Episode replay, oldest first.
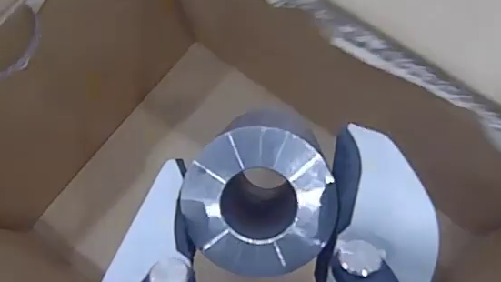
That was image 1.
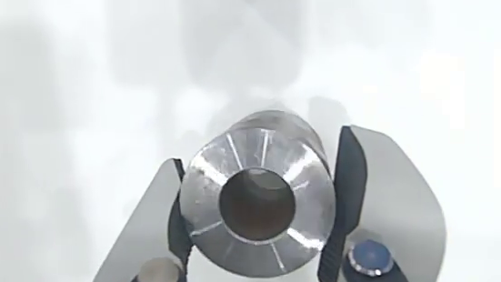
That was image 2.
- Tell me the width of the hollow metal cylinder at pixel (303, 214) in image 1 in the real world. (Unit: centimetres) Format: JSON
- {"result_cm": 3.6}
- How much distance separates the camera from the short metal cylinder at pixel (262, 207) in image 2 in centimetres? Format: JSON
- {"result_cm": 10.3}
